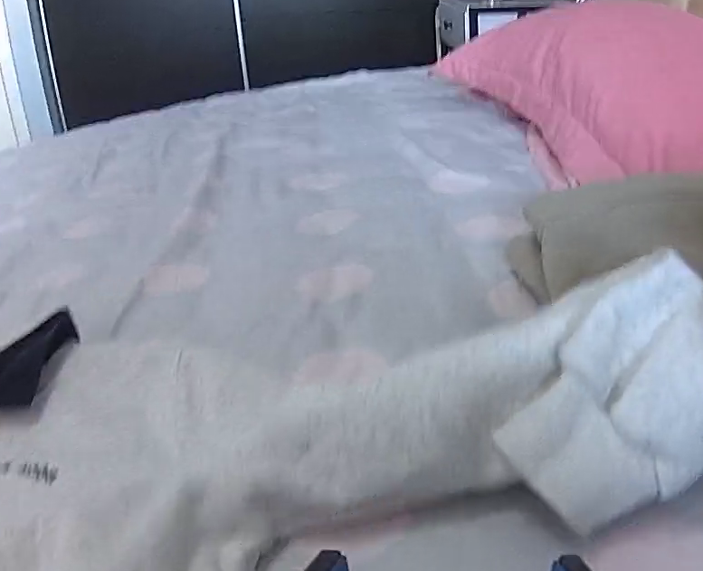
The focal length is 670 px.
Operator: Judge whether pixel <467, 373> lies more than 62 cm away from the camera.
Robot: No
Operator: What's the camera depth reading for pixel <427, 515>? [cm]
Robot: 36.9 cm
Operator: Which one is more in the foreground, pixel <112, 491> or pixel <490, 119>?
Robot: Pixel <112, 491>
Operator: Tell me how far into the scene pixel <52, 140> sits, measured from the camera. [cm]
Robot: 145.5 cm
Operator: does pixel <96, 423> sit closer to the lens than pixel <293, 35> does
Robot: Yes
